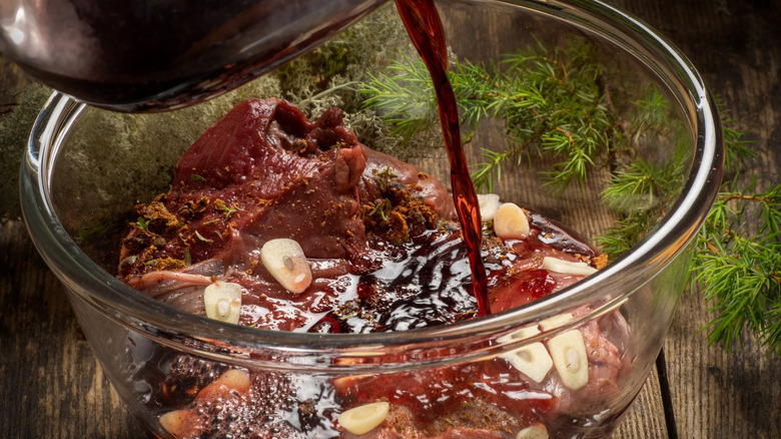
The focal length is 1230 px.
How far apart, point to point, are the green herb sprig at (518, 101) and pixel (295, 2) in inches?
Approx. 8.3 inches

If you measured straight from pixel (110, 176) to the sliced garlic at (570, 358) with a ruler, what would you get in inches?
Approx. 8.3 inches

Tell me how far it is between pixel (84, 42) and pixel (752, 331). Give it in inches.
Approx. 12.4 inches

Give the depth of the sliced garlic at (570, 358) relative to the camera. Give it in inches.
Approx. 16.4 inches

